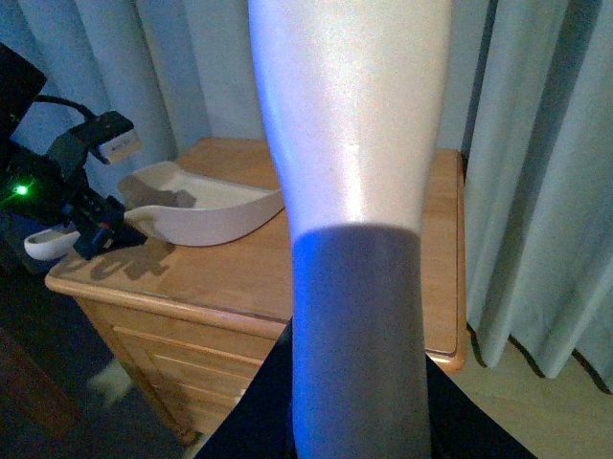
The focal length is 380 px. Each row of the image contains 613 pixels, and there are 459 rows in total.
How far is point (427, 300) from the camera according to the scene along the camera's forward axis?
1.282 feet

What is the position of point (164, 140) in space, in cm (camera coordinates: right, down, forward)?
(-29.1, -19.2, 77.9)

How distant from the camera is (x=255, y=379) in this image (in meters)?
0.071

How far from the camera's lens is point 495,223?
682 mm

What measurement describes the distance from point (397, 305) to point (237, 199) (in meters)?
0.526

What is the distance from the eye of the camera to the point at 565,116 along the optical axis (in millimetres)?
518

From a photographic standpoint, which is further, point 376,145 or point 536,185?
point 536,185

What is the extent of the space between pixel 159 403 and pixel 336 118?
0.695 metres

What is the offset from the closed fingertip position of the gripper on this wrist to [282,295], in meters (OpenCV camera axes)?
(-0.034, 0.045, 0.311)

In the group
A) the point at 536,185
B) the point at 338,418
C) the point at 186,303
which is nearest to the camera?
the point at 338,418

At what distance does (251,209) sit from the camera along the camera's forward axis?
19.09 inches

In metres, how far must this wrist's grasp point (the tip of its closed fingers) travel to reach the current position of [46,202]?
0.312

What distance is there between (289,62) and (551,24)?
22.80 inches

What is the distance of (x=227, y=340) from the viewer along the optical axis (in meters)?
0.432

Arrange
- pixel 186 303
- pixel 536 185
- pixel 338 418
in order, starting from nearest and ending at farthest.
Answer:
pixel 338 418, pixel 186 303, pixel 536 185

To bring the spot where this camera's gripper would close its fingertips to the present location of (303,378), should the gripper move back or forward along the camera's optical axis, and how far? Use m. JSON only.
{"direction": "back", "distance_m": 0.036}

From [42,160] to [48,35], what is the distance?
528mm

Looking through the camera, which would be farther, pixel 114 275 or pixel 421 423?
pixel 114 275

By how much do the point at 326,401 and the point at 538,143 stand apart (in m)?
0.644

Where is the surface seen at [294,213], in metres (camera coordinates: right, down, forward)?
(-0.002, -0.004, 0.072)

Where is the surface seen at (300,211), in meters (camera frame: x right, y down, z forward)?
(-0.001, -0.004, 0.071)

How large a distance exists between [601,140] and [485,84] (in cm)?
18.4

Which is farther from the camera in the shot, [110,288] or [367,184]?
[110,288]

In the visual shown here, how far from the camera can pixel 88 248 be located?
0.353 m

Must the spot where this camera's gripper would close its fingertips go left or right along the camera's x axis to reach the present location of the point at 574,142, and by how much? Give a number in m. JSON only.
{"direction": "right", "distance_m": 0.367}

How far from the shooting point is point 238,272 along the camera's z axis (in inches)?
17.62

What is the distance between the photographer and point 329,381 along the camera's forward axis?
0.062m
